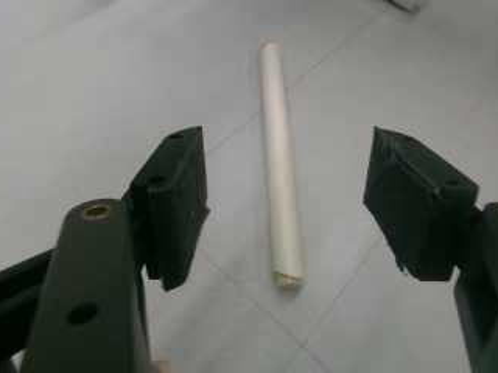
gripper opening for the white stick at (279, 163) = 1.2 centimeters
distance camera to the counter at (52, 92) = 18.4 centimeters
